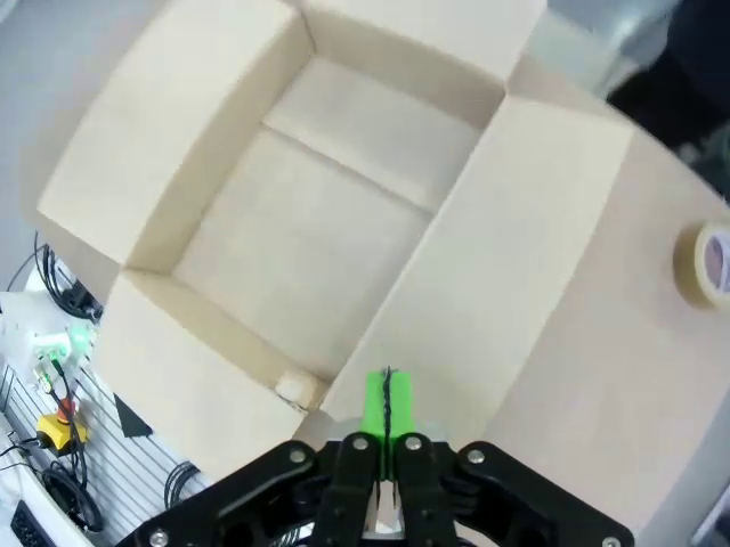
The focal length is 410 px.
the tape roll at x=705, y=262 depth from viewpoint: 360 mm.
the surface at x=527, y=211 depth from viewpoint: 323 mm.
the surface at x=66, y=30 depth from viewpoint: 566 mm.
